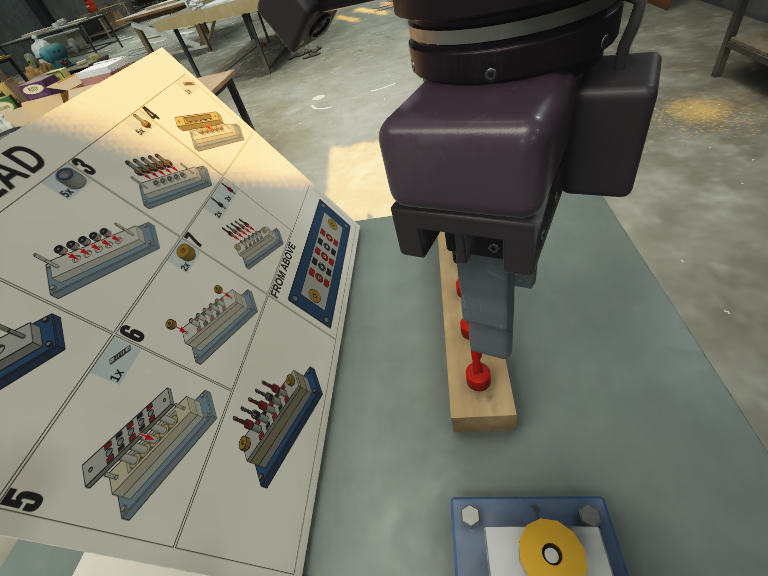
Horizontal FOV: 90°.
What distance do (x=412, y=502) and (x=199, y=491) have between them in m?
0.150

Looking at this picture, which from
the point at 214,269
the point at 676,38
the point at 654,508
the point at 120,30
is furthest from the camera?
the point at 120,30

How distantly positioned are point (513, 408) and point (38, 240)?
1.127ft

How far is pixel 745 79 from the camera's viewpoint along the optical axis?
7.441 feet

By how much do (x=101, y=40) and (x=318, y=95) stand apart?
625.01 inches

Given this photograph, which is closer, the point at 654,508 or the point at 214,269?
the point at 654,508

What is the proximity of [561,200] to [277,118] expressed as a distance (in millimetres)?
3609

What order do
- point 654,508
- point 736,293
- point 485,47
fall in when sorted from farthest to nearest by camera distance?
point 736,293, point 654,508, point 485,47

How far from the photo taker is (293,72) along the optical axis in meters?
4.675

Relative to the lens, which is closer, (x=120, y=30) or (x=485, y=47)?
(x=485, y=47)

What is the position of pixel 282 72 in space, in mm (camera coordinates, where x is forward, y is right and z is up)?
(4792, -1269, 2693)

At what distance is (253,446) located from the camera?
283mm

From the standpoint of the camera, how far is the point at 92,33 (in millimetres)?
14447

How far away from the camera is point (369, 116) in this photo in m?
3.118

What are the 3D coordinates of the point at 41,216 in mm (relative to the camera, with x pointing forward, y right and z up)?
(245, -219, 46)

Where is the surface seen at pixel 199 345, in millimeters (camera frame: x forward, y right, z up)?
(287, -138, -43)

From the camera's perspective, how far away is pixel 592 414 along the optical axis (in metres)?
0.308

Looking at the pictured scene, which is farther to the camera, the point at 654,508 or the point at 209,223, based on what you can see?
the point at 209,223

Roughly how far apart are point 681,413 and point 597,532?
159mm

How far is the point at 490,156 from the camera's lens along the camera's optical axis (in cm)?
9.6

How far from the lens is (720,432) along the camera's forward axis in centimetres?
28.0

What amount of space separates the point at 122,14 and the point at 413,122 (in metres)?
22.335

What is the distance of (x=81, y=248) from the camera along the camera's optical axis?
0.836 ft
